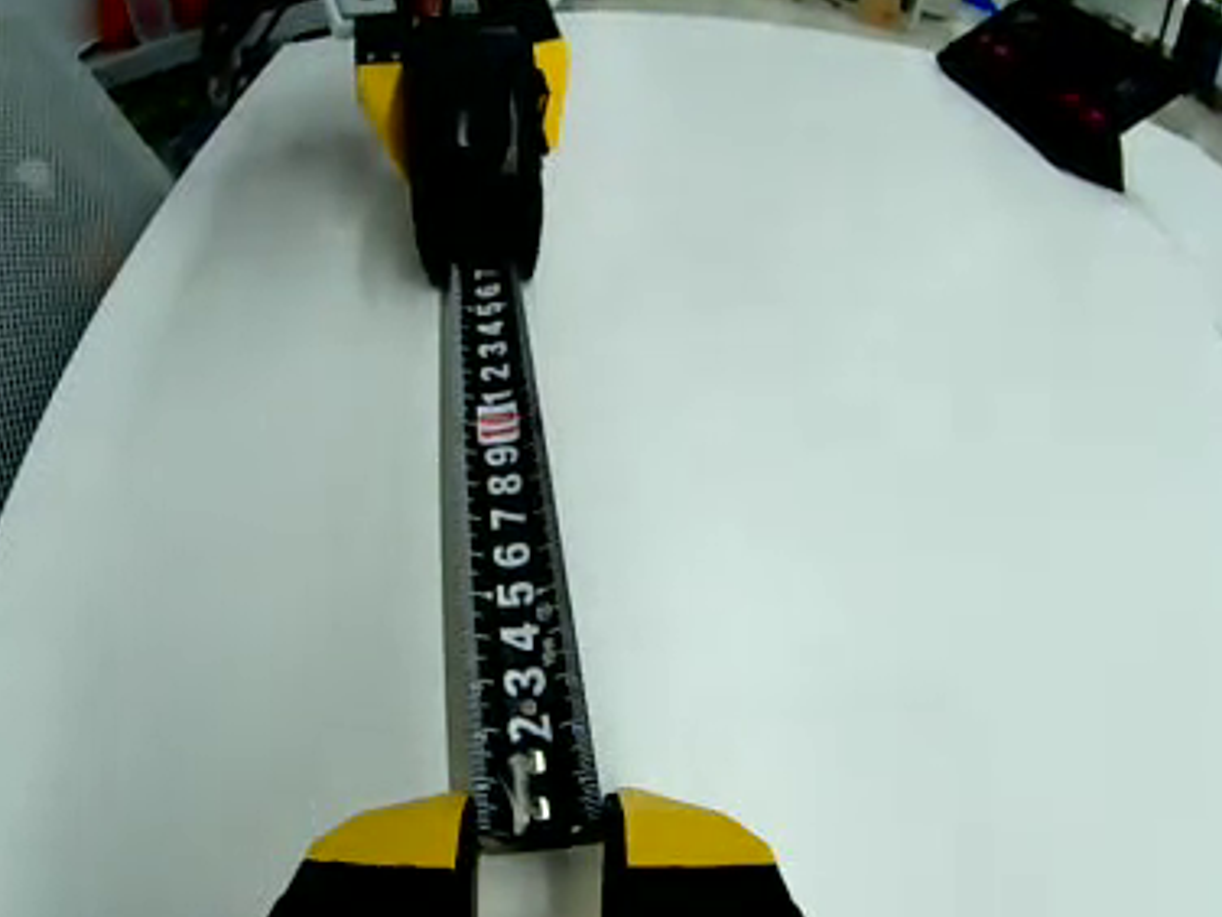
Prompt: will need to grip the tape measure @ (528, 765), how wide is it
(in cm)
Response: ~2.6 centimeters

